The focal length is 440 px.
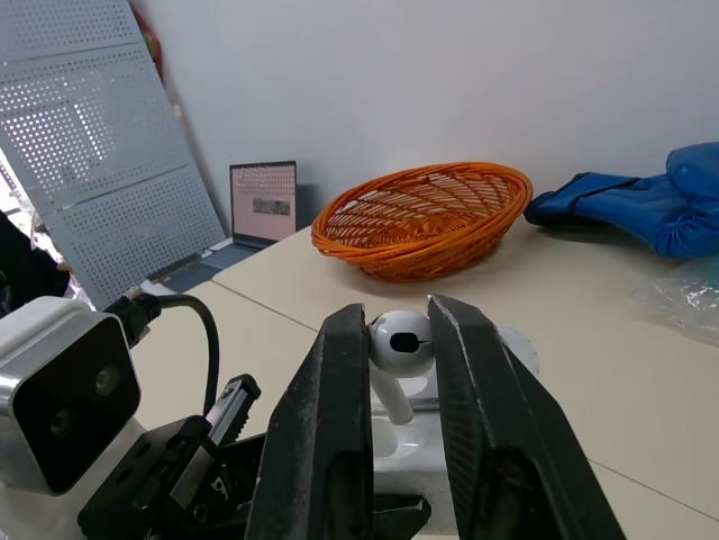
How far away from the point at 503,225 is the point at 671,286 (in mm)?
168

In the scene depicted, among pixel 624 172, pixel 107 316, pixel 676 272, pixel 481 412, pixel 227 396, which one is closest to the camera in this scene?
pixel 481 412

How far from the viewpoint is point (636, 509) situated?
0.810ft

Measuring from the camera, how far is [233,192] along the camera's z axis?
1152 mm

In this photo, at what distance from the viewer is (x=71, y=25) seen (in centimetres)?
116.5

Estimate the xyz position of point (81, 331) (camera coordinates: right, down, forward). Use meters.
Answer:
(-0.082, 0.018, 0.126)

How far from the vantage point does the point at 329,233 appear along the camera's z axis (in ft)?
2.051

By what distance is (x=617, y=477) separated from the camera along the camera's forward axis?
0.265 metres

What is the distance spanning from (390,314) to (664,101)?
56.1 cm

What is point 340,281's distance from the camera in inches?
22.89

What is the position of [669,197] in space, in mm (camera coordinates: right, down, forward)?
(307, -74, 432)

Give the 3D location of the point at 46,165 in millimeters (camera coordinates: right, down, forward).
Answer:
(-890, -296, 1211)

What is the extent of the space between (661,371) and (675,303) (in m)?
0.091

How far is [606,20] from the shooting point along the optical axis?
504 mm

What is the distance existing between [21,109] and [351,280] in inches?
45.48

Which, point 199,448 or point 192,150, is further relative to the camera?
point 192,150

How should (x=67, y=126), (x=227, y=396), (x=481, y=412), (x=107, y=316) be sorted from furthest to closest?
(x=67, y=126) > (x=227, y=396) > (x=107, y=316) > (x=481, y=412)

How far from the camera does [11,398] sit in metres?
0.103

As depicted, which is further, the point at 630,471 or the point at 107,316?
the point at 630,471

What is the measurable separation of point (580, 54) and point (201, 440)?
601mm

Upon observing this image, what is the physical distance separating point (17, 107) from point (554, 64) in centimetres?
131.7

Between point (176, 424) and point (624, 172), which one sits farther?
point (624, 172)

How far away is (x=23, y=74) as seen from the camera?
3.725 feet
